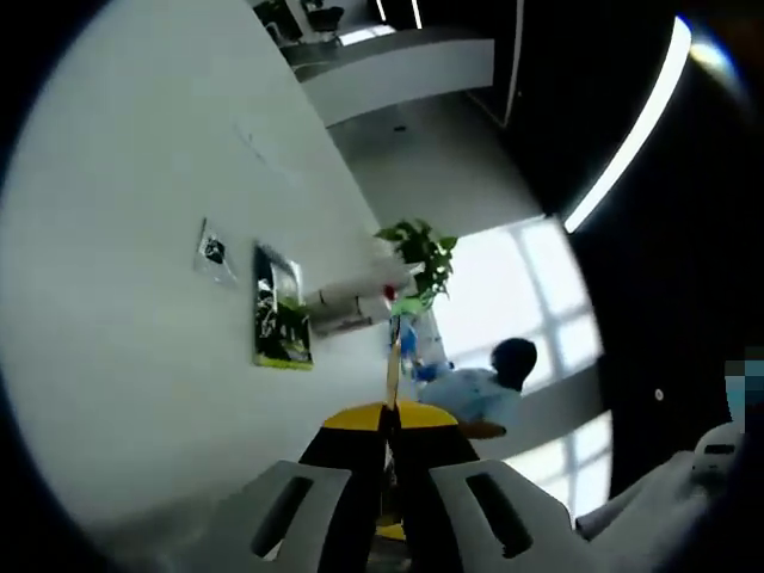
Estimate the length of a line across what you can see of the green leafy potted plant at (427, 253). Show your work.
Physical span ≈ 32.8 cm
Edges: (404, 219), (446, 281)
Apparent span = √((446 - 404)² + (281 - 219)²) = 75 px
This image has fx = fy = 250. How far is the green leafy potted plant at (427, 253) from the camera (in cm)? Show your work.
Depth = focal length × physical span / apparent span = 250 × 32.8 / 75 = 109.3 cm
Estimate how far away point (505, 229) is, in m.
2.446
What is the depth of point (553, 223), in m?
2.366
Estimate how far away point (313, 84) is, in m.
1.831
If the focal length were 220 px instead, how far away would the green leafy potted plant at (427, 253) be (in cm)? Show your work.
Depth = focal length × physical span / apparent span = 220 × 32.8 / 75 = 96.2 cm
